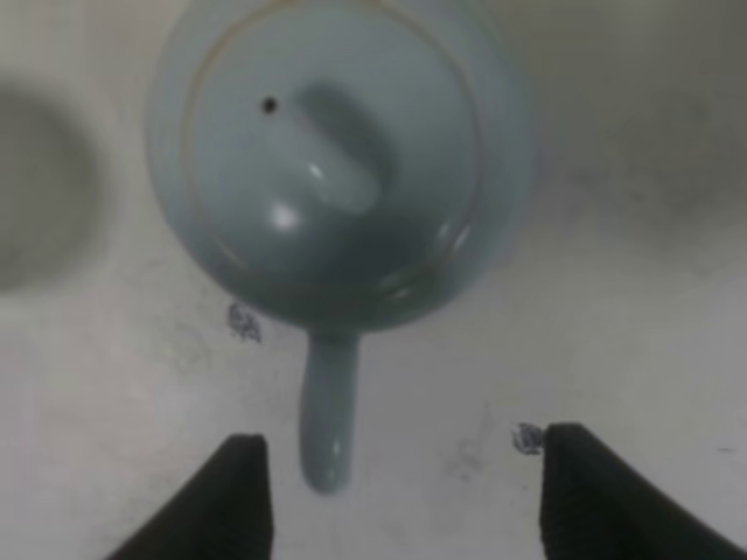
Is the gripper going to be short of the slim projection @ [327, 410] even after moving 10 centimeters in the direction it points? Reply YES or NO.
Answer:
NO
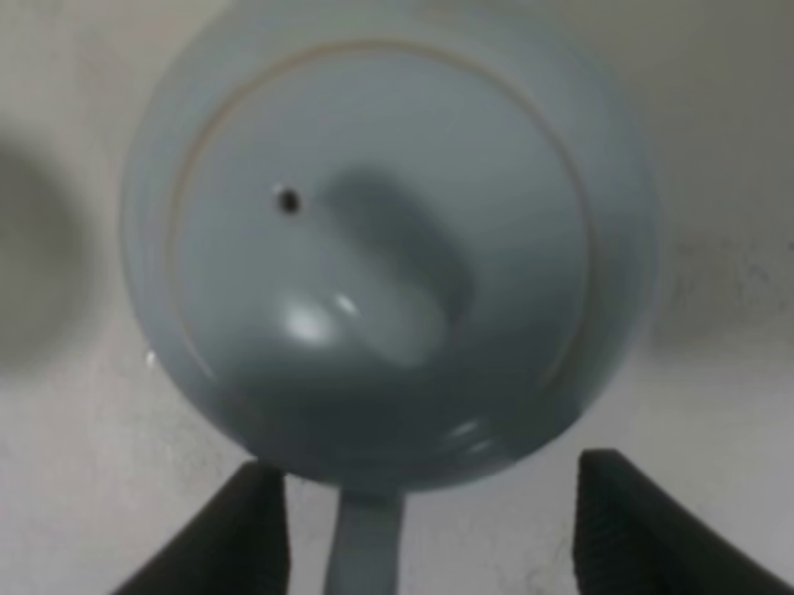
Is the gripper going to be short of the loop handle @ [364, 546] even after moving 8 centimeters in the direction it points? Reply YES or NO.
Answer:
NO
